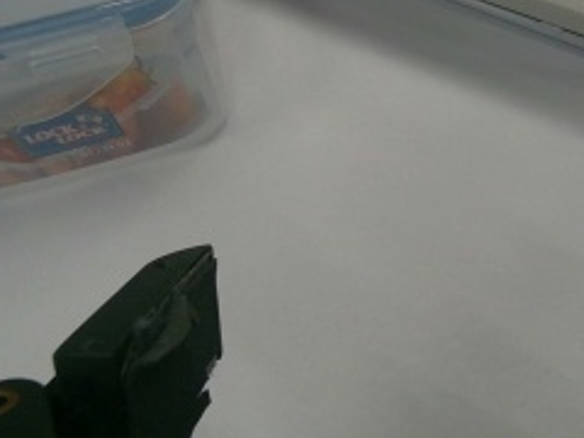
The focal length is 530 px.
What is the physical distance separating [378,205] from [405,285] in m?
0.034

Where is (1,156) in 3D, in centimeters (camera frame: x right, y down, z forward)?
(-10.2, -2.2, 20.6)

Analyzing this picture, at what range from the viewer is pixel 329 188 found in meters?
0.200

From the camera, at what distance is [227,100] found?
0.229 metres

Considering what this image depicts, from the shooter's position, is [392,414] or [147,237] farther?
[147,237]

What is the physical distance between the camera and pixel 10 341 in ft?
0.634

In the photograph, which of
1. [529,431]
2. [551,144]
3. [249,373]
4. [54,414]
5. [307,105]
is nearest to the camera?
[54,414]

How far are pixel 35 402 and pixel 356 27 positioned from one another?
21.6cm

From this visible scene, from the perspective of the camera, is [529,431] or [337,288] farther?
[337,288]

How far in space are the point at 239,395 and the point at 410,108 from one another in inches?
5.03

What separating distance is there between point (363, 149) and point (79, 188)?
4.50 inches

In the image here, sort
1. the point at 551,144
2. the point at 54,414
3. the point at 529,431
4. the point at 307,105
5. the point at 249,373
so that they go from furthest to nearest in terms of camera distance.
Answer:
the point at 307,105, the point at 551,144, the point at 249,373, the point at 529,431, the point at 54,414

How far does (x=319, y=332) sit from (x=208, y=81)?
10.0 centimetres

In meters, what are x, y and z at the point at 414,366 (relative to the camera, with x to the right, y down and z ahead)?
(0.038, 0.046, 0.158)

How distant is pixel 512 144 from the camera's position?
19.3 centimetres

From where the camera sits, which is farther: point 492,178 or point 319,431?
point 492,178

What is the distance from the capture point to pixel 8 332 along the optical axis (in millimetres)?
195

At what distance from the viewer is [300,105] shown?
22.6cm

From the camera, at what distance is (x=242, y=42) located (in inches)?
10.02

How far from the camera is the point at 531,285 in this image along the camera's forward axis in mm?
163

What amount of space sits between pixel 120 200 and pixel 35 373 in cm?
6.9

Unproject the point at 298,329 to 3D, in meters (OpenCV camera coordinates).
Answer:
(0.003, 0.036, 0.173)

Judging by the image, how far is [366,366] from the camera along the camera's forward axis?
16.2 cm
